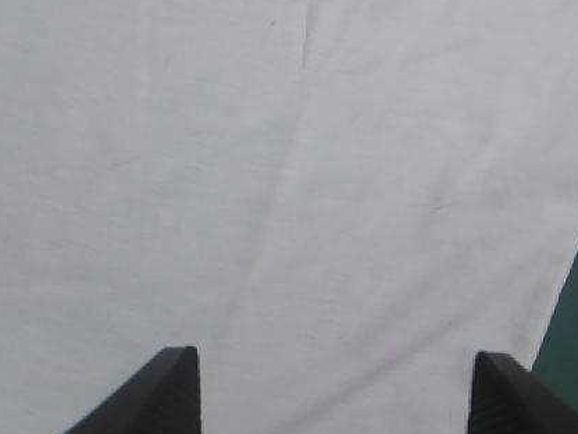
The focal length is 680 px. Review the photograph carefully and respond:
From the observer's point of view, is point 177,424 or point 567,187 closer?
point 177,424

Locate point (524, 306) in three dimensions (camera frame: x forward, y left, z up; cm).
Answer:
(27.9, -9.7, -3.7)

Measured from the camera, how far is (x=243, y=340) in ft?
0.96

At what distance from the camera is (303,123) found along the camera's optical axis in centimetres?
29.4

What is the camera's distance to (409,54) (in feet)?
0.96

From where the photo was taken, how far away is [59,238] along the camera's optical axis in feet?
1.01

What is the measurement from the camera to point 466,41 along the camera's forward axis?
11.35 inches

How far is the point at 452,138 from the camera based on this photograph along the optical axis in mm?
286

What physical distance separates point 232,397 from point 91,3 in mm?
183

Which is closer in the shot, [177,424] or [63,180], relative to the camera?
[177,424]

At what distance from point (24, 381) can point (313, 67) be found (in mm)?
184

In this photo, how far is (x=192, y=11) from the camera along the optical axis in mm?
306

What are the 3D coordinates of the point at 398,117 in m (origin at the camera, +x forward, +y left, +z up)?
(0.290, -0.046, 0.042)

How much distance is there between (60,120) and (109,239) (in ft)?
0.19

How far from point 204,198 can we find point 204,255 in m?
0.03

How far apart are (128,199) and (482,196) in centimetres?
15.2

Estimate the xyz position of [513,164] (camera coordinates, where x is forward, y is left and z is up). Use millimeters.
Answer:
(282, -94, 22)

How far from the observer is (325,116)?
293 millimetres

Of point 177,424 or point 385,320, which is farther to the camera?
point 385,320

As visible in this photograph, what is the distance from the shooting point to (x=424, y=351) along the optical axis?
28.3 centimetres

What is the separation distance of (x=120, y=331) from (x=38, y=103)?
0.352ft
